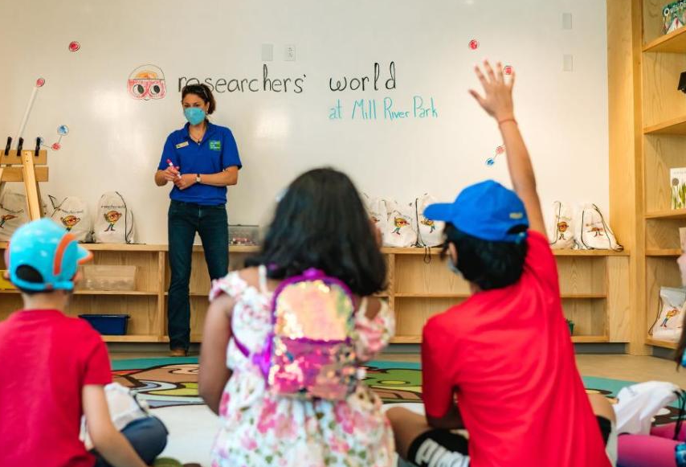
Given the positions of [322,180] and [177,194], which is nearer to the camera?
[322,180]

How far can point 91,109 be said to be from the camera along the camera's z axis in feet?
17.7

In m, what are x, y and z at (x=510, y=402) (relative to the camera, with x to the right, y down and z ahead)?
(0.33, 0.33, 1.66)

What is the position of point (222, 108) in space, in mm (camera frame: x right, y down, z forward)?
(-809, -839, 5525)

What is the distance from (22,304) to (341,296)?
13.6 feet

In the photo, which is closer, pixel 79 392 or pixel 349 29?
pixel 79 392

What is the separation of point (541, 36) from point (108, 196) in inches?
125

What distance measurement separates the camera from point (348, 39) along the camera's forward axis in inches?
223

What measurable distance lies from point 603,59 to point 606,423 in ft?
14.8

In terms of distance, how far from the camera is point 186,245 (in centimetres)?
493

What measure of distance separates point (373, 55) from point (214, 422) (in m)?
3.48

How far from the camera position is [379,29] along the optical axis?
5712 mm

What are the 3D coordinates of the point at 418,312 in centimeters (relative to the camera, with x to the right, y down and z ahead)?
(51, 53, 568)

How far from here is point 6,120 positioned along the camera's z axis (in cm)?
530

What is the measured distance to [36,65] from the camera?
5.34 m

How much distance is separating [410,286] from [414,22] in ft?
5.98

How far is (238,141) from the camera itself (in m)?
5.54

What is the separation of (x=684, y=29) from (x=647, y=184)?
104 cm

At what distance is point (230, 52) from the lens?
5.53 metres

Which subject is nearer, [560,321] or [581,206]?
[560,321]

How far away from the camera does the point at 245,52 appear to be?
18.2 feet
